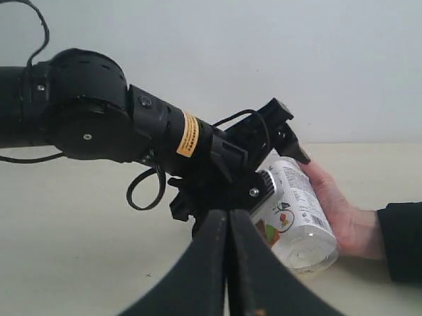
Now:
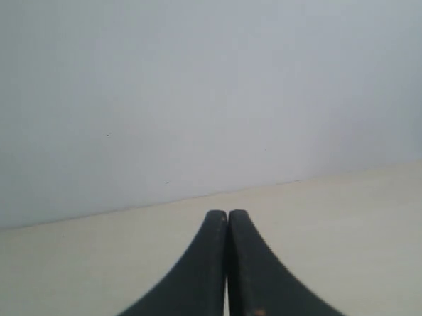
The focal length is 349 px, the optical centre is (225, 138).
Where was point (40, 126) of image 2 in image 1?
[201, 60]
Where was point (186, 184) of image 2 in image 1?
[329, 130]
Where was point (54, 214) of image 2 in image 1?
hidden
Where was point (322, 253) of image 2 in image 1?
out of view
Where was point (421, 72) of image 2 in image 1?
out of view
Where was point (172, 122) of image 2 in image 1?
[324, 65]
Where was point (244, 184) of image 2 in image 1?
[394, 139]
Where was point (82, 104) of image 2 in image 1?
[239, 40]
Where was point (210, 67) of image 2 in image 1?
[380, 5]
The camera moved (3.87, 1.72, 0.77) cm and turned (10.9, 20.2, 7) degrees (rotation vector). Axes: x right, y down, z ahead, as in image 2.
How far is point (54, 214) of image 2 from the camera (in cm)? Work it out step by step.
In image 1: hidden, so can't triangulate
Depth ~ 73.9 cm
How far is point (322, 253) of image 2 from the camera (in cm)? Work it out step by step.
In image 1: out of view, so can't triangulate
Depth ~ 50.8 cm
